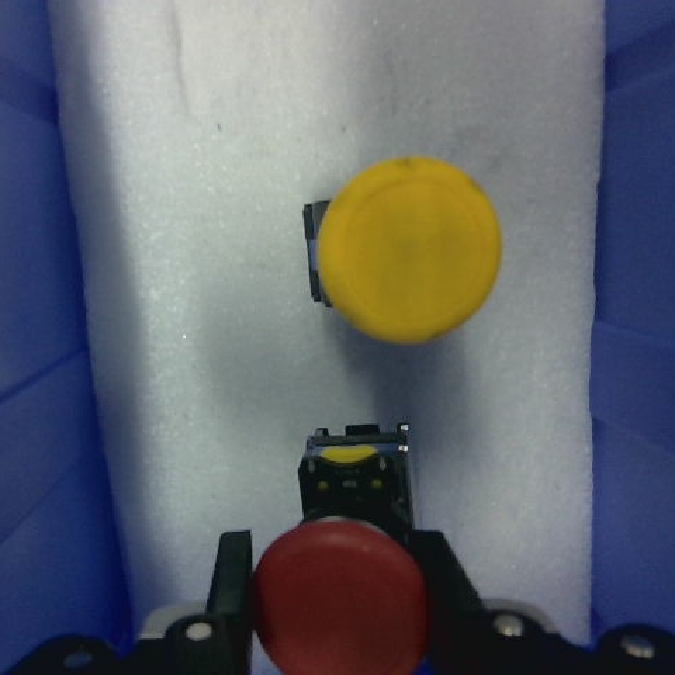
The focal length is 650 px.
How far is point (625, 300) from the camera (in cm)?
20.1
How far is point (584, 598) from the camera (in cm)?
23.2
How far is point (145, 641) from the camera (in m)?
0.11
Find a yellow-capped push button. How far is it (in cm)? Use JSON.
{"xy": [409, 239], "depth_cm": 13.5}
